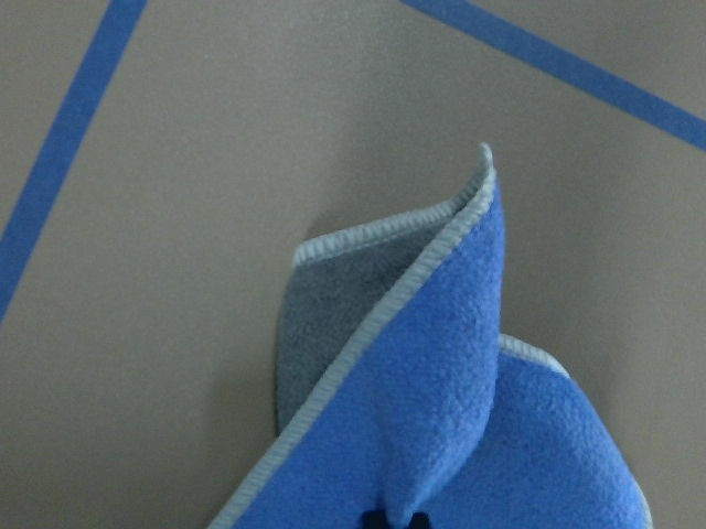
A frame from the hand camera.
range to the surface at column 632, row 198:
18.1 cm
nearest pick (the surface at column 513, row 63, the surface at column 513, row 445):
the surface at column 513, row 445
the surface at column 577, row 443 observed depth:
15.4 cm
